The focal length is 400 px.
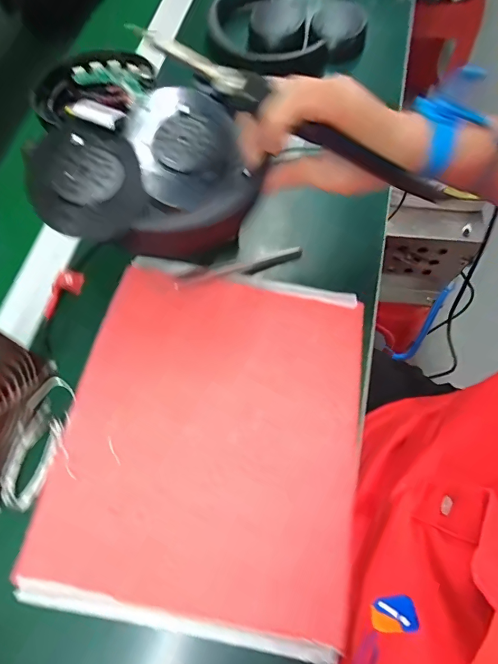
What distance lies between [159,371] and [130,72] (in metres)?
0.23

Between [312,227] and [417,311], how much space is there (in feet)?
1.22

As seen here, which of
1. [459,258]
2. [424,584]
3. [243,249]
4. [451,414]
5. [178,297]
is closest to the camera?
[424,584]

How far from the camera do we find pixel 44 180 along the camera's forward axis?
241 mm

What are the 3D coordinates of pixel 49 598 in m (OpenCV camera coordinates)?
(-0.140, 0.188, 0.283)

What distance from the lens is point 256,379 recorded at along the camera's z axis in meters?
0.34

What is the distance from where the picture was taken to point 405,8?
23.59 inches

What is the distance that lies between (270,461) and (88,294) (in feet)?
0.78

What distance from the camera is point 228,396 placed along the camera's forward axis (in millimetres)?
337

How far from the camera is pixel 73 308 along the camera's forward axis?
15.49 inches

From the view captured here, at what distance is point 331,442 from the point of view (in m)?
0.32

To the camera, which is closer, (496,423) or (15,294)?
(496,423)

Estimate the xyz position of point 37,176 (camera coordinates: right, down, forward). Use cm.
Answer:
(-12.7, -9.3, 24.1)

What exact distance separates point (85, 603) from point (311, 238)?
0.44 m

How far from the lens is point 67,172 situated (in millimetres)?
243

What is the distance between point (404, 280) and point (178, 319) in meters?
0.51

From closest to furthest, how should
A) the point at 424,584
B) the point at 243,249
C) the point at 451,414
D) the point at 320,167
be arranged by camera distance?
1. the point at 424,584
2. the point at 320,167
3. the point at 451,414
4. the point at 243,249

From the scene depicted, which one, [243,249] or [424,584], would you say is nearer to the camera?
[424,584]

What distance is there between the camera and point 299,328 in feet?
1.17

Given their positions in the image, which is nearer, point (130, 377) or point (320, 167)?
point (320, 167)

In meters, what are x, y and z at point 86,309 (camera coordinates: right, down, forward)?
(-0.162, -0.022, 0.401)

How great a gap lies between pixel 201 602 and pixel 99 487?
110 mm

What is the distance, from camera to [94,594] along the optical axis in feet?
0.92
